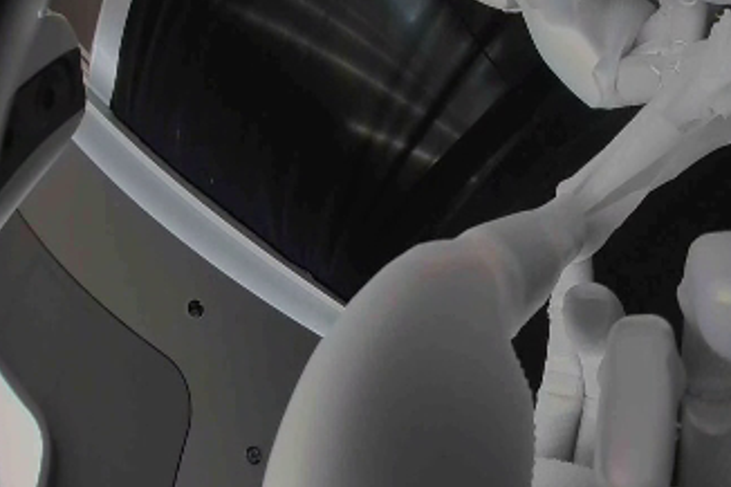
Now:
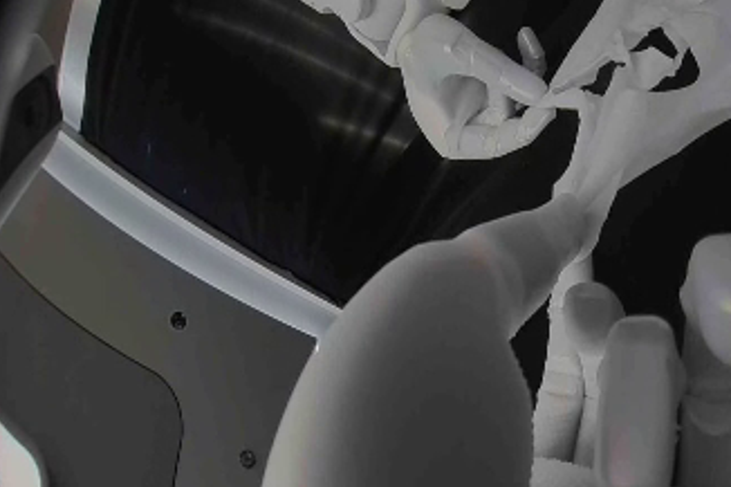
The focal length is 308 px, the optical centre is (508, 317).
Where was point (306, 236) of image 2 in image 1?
[328, 240]
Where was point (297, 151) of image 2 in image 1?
[325, 155]
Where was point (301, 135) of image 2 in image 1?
[330, 140]
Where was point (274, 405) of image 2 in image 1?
[285, 404]
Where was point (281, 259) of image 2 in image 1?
[302, 259]
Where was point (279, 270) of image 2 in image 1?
[299, 270]
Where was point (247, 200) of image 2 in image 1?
[272, 197]
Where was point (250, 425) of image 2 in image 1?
[258, 421]
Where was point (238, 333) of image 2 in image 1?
[254, 328]
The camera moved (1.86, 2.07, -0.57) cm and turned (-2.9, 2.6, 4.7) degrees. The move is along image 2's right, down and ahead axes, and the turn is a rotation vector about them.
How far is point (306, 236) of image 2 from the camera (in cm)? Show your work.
Match in image 1: (328, 240)
Lens distortion: too large to triangulate
Depth ≈ 113.5 cm
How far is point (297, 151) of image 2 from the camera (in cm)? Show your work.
Match in image 1: (325, 155)
Lens distortion: too large to triangulate
Depth ≈ 93.8 cm
